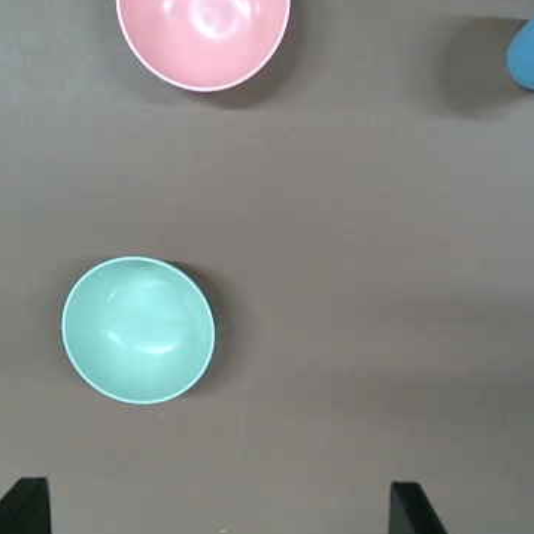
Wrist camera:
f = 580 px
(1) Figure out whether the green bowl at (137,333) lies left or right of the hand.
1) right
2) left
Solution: 2
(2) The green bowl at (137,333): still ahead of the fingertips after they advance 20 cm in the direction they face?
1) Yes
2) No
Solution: 1
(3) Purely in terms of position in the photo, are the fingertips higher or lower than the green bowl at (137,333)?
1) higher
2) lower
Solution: 2
